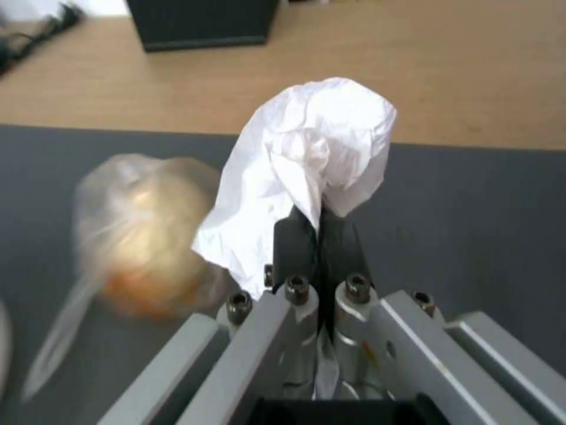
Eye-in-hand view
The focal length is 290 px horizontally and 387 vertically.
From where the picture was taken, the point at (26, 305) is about 245 mm away.
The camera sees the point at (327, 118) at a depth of 146 mm.
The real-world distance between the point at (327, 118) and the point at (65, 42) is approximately 601 mm.
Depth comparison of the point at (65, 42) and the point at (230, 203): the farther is the point at (65, 42).
